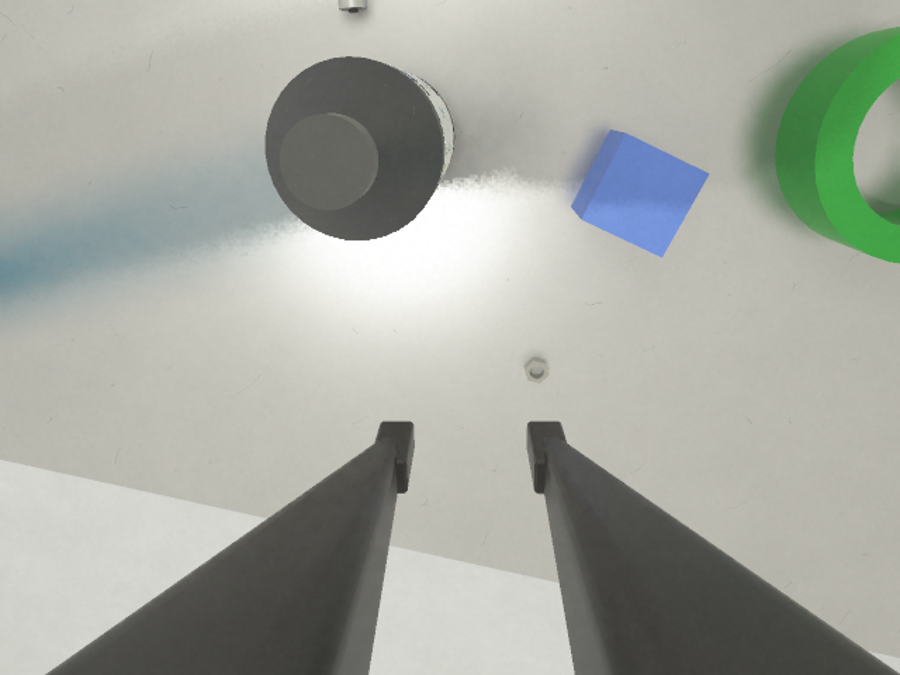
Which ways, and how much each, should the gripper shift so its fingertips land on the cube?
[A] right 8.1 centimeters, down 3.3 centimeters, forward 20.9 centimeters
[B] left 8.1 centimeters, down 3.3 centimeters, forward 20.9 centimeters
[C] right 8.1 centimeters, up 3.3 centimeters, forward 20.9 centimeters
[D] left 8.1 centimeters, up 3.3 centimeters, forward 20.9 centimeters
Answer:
[C] right 8.1 centimeters, up 3.3 centimeters, forward 20.9 centimeters
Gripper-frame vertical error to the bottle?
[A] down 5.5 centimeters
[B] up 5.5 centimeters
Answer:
[B] up 5.5 centimeters
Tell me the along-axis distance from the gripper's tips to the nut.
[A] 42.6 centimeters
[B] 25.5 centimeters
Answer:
[B] 25.5 centimeters
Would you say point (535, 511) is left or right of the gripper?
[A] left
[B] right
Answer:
[B] right
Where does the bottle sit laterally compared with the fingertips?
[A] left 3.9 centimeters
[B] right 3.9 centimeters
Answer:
[A] left 3.9 centimeters
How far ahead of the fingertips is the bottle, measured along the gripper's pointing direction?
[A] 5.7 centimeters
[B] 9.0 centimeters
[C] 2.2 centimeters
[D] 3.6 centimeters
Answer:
[B] 9.0 centimeters
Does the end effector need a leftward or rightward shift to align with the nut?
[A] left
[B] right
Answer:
[B] right
